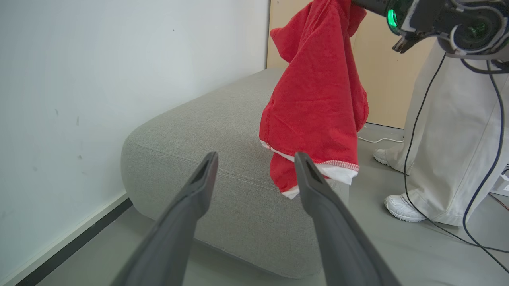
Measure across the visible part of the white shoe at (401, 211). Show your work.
Physical size ≈ 7.9 cm
Edges: (395, 217), (410, 204)
Size in pixels = √((410 - 395)² + (217 - 204)²) = 20 px
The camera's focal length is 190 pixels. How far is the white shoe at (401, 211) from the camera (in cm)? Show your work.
Distance = focal length · physical size / size in pixels = 190 · 7.9 / 20 = 75.0 cm
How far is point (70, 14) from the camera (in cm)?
39.9
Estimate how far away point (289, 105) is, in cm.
25.6
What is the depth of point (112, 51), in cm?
50.7
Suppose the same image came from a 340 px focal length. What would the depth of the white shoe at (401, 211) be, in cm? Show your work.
Distance = focal length · physical size / size in pixels = 340 · 7.9 / 20 = 134.3 cm
